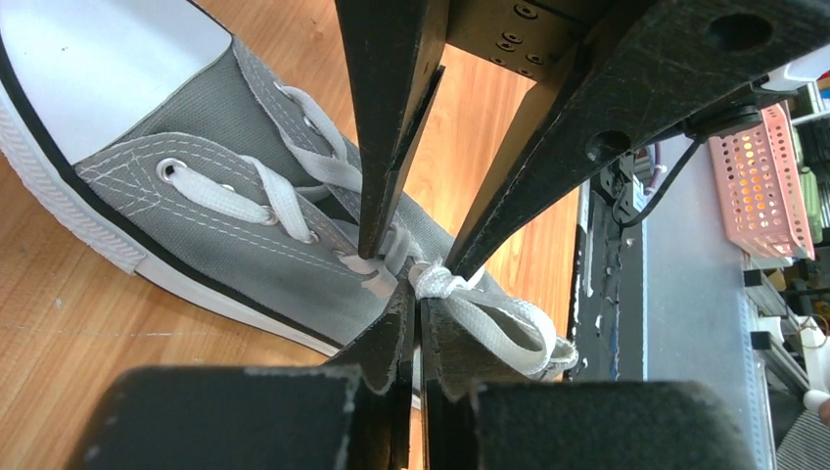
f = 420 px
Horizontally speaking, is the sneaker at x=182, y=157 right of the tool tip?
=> No.
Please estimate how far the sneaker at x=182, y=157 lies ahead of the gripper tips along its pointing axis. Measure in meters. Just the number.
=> 0.022
